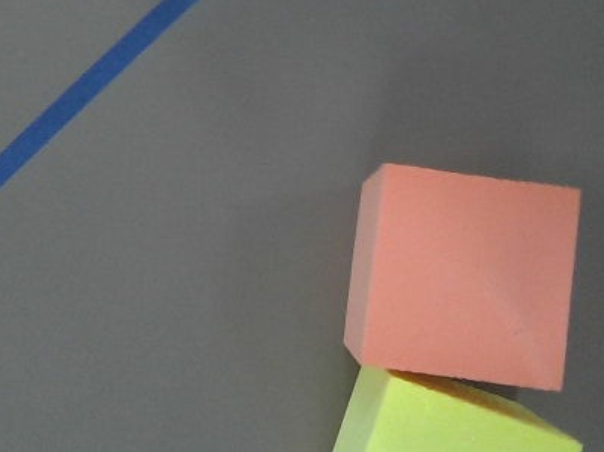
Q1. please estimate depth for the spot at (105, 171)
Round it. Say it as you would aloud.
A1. Eleven inches

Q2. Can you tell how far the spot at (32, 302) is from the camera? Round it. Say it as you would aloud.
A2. Eleven inches

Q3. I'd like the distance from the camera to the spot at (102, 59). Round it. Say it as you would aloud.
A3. Eleven inches

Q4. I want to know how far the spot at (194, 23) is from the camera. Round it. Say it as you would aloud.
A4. Eleven inches

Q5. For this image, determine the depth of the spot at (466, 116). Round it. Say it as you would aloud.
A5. Eleven inches

